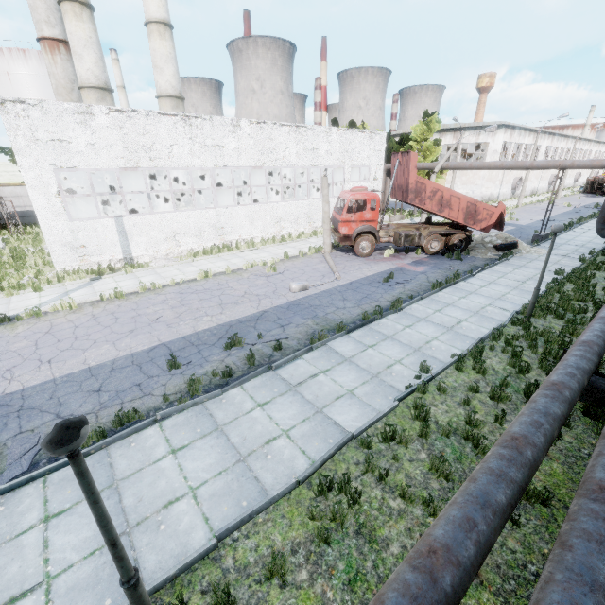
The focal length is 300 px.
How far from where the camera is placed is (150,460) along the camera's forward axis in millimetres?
5840

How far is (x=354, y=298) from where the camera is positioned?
12.9m

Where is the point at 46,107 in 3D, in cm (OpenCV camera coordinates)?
(-1156, -883, 1368)

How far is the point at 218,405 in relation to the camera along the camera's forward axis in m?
7.20

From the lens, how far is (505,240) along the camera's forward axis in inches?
762

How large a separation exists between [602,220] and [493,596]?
23.6 metres

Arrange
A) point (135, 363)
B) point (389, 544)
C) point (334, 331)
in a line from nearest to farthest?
point (389, 544) → point (135, 363) → point (334, 331)

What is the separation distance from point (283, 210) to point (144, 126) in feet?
33.6

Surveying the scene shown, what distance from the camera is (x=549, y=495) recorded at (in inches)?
203

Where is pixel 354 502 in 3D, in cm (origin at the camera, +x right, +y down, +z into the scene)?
(86, 327, 495)

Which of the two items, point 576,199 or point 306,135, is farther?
point 576,199

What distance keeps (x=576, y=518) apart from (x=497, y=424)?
9.85 ft

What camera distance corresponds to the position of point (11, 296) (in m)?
13.5

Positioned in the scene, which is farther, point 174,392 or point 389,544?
point 174,392

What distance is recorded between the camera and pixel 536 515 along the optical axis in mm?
4855

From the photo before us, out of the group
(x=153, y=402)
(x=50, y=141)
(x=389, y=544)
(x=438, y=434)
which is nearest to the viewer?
(x=389, y=544)

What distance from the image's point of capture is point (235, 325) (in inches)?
425

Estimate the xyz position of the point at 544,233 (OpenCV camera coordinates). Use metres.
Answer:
(17.25, -4.90, 21.61)

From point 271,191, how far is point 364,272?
19.9m

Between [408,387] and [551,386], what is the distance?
279 centimetres

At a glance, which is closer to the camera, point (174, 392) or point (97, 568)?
point (97, 568)

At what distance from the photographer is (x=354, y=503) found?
500 cm

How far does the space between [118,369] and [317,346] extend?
18.8 feet
